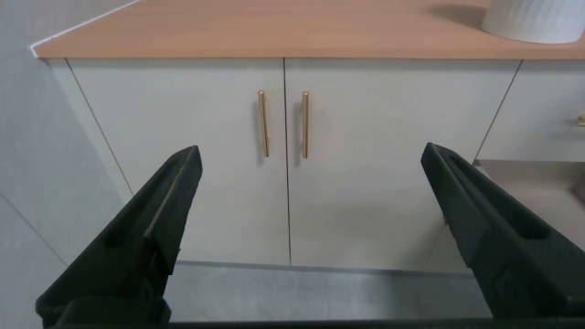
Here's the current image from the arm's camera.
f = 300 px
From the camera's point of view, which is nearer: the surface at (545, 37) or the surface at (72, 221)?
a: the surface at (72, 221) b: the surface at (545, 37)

b

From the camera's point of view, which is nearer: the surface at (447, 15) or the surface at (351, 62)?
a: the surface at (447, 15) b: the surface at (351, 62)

b

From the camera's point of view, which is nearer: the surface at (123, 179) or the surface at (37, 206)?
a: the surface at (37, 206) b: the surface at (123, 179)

a

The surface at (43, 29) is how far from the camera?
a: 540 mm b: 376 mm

a

